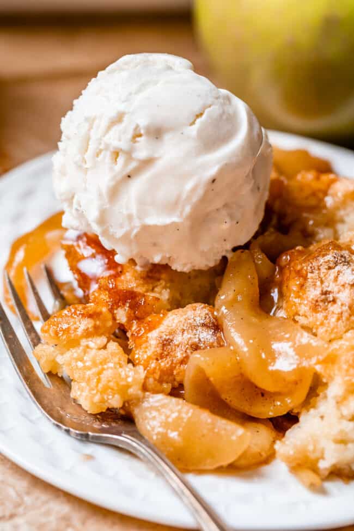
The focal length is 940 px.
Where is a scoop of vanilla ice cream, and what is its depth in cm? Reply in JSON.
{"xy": [163, 164], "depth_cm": 23.0}
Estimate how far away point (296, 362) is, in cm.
21.7
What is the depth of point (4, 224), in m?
0.281
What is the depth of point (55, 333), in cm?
22.9
